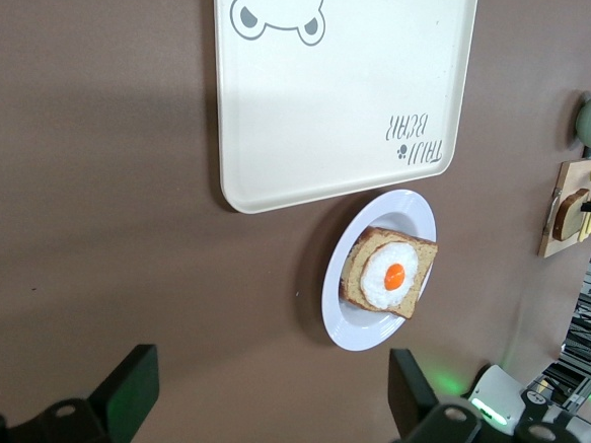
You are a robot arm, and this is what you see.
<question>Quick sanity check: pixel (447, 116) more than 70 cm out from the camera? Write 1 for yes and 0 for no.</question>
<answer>0</answer>
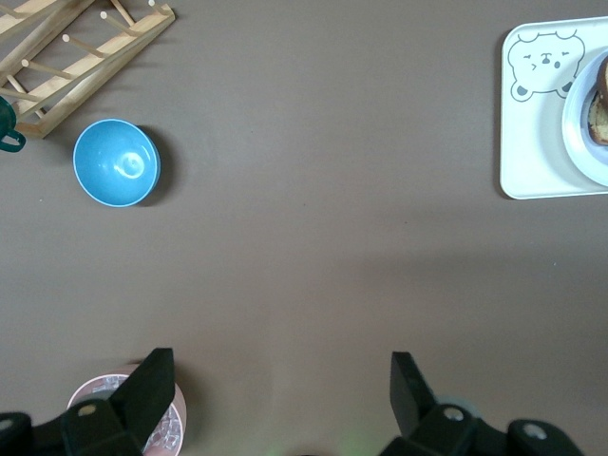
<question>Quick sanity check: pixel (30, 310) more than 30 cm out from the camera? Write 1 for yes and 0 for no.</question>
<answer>1</answer>
